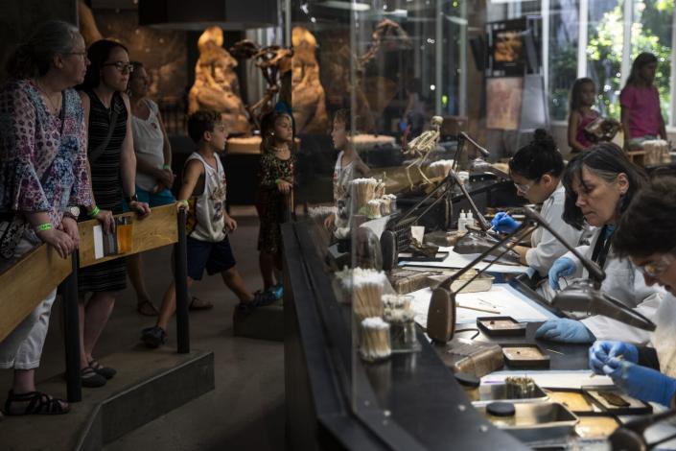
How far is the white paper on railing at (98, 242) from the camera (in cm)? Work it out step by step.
Edge pixels: (97, 224), (99, 259)
Real span: about 14.6 cm
Span in pixels = sqrt((99 - 97)^2 + (259 - 224)^2) = 35 px
Focal length: about 960 px
Distance = focal length * real span / span in pixels = 960 * 14.6 / 35 = 400.5 cm
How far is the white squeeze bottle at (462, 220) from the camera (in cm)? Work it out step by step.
Edge pixels: (462, 209), (461, 233)
Real span: about 12.7 cm
Span in pixels = sqrt((462 - 461)^2 + (233 - 209)^2) = 24 px
Distance = focal length * real span / span in pixels = 960 * 12.7 / 24 = 508.0 cm
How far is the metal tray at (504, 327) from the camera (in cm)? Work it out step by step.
Edge pixels: (477, 325), (526, 325)
Real span: about 16.4 cm
Span in pixels = 526 - 477 = 49 px
Distance = focal length * real span / span in pixels = 960 * 16.4 / 49 = 321.3 cm
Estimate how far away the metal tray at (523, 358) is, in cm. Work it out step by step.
Edge pixels: (504, 356), (550, 357)
Real span: about 13.3 cm
Span in pixels = sqrt((550 - 504)^2 + (357 - 356)^2) = 46 px
Distance = focal length * real span / span in pixels = 960 * 13.3 / 46 = 277.6 cm
